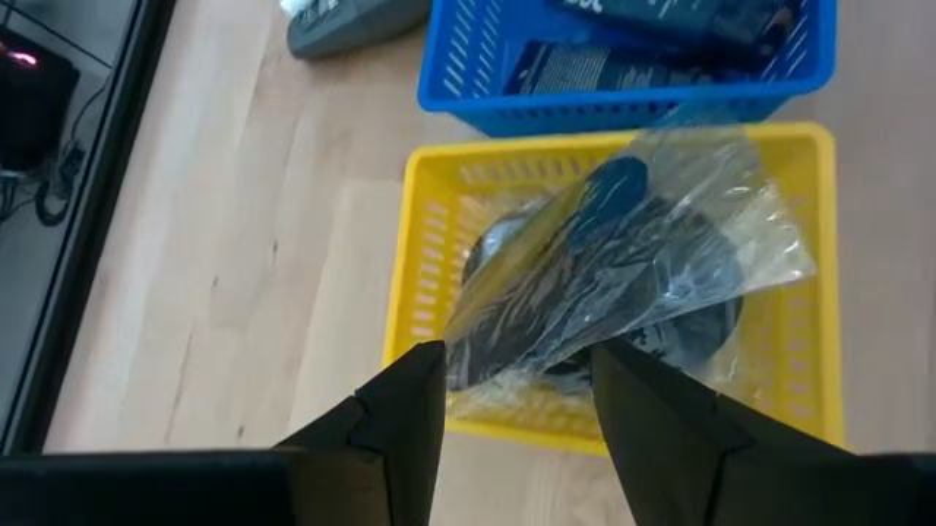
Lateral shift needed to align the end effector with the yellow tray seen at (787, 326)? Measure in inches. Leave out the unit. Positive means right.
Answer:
3.8
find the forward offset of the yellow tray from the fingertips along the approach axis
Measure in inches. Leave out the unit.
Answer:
1.8
